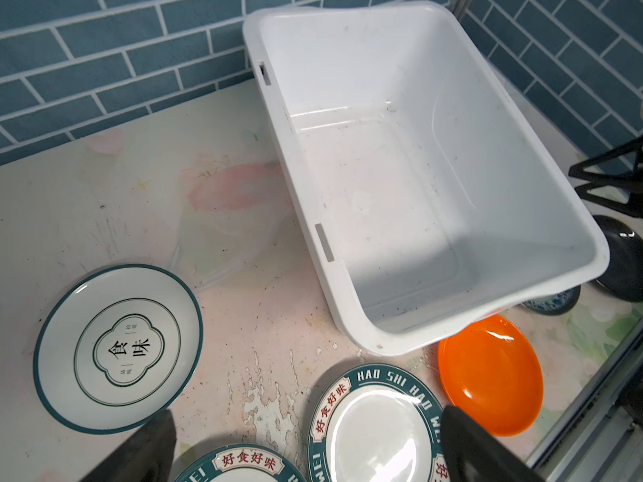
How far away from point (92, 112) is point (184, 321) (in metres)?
0.340

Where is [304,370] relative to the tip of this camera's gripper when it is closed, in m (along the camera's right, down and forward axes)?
(-0.017, 0.098, 0.247)

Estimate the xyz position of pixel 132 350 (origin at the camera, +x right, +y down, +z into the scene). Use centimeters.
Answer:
(-22.9, 12.3, 30.4)

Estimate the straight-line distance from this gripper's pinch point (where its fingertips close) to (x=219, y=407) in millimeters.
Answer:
274

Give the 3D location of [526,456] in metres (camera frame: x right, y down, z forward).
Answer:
(0.270, 0.266, 0.352)

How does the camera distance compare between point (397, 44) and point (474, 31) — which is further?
point (474, 31)

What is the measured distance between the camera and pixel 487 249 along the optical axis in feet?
1.405

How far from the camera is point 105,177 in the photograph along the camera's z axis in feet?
1.284

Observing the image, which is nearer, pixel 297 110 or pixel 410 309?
pixel 410 309

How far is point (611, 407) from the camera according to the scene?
40.4cm

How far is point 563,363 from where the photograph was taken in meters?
0.414

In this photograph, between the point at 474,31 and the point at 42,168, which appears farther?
the point at 474,31

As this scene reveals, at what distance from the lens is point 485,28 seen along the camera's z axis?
720 millimetres

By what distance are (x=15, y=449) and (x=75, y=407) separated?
0.066m

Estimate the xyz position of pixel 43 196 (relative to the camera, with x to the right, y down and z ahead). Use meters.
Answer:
(-0.391, -0.059, 0.362)

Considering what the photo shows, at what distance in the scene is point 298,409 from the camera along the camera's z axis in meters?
0.318

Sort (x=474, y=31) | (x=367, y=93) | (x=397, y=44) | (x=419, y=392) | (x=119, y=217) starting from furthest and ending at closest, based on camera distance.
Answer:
(x=474, y=31), (x=367, y=93), (x=397, y=44), (x=119, y=217), (x=419, y=392)

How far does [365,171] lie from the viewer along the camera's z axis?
1.569 feet

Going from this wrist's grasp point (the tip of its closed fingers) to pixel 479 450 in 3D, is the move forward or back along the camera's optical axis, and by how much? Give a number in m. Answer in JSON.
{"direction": "back", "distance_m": 0.019}

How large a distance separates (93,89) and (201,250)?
26.8cm

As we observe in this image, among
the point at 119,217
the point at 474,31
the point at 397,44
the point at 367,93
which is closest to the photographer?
the point at 119,217

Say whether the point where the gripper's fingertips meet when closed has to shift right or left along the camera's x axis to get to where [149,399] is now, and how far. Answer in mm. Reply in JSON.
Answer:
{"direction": "left", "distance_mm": 191}

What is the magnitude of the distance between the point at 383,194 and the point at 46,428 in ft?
1.713

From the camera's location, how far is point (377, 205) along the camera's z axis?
1.494ft

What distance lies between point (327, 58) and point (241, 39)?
156mm

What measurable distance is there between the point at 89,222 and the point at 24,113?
159 mm

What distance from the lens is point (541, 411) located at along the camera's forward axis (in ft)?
1.241
